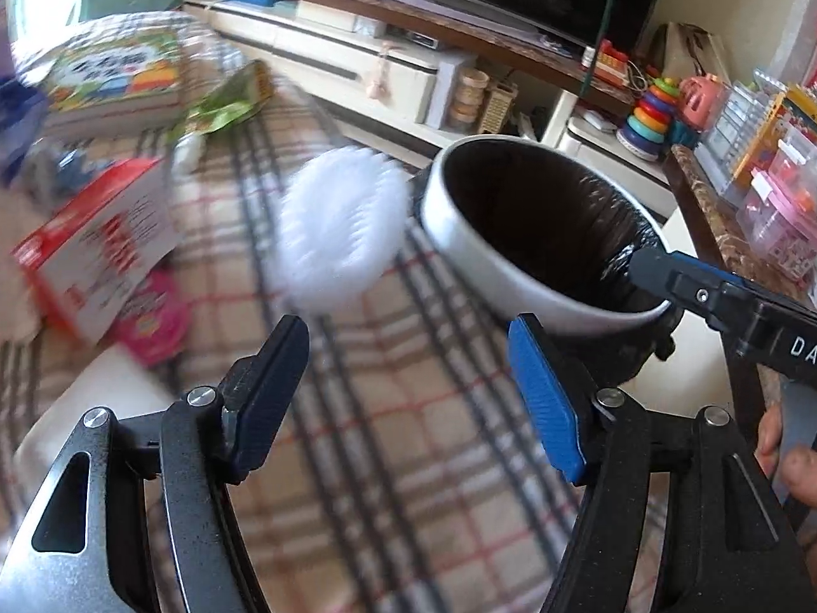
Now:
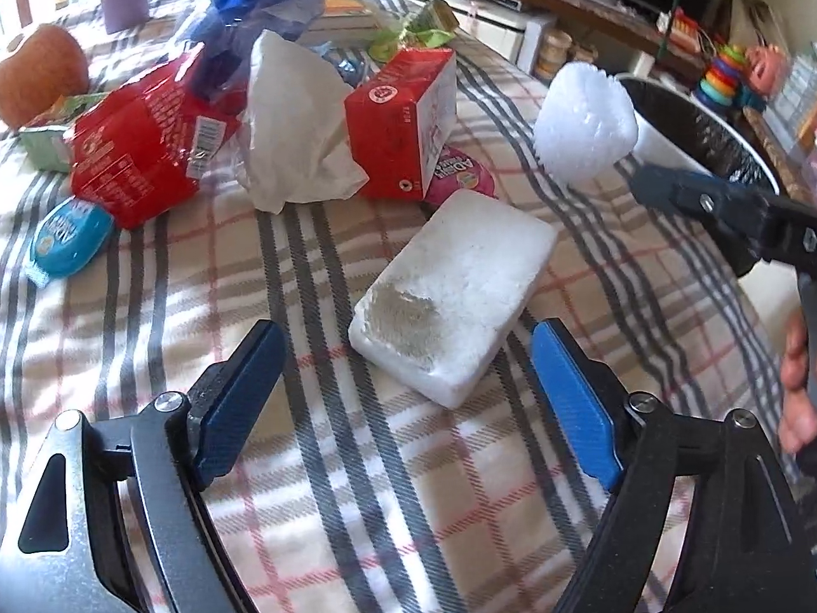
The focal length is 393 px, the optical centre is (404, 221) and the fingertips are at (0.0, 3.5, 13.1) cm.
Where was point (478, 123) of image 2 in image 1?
[225, 231]
